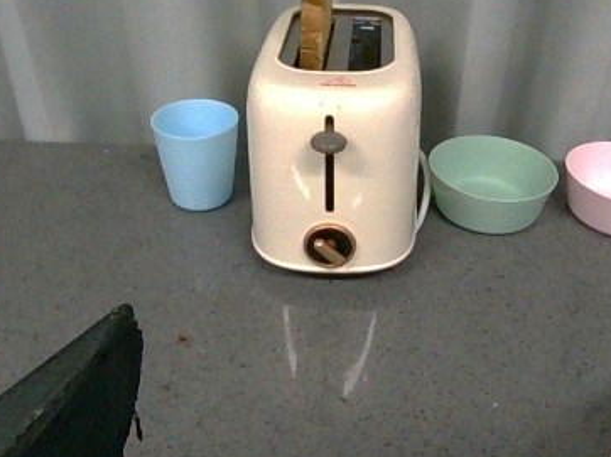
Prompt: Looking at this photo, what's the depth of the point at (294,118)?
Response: The point at (294,118) sits about 46.2 cm away.

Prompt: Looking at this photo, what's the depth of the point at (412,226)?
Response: The point at (412,226) sits about 53.9 cm away.

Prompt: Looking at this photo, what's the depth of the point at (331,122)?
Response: The point at (331,122) sits about 46.1 cm away.

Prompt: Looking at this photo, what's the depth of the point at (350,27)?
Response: The point at (350,27) sits about 59.4 cm away.

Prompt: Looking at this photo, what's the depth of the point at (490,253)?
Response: The point at (490,253) sits about 57.9 cm away.

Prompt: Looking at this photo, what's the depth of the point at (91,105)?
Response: The point at (91,105) sits about 74.8 cm away.

